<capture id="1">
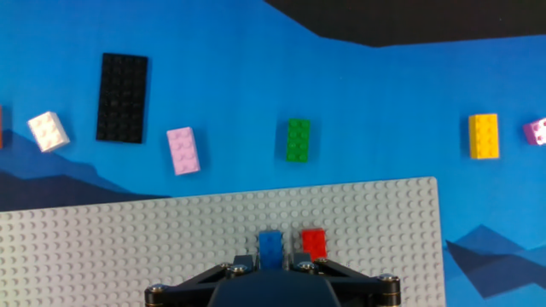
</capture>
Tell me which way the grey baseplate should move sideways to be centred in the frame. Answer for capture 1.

right

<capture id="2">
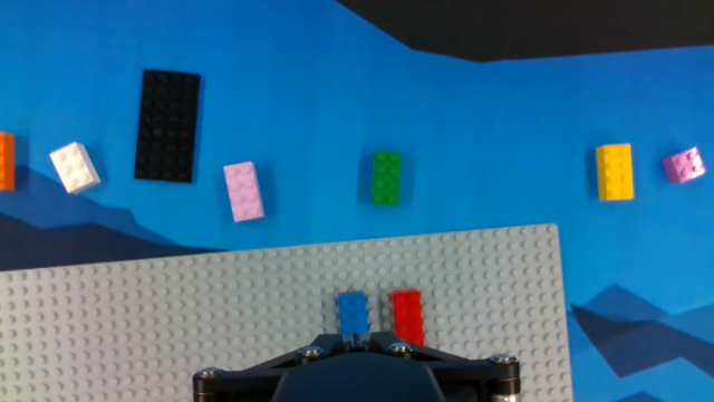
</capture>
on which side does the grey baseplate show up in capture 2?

left

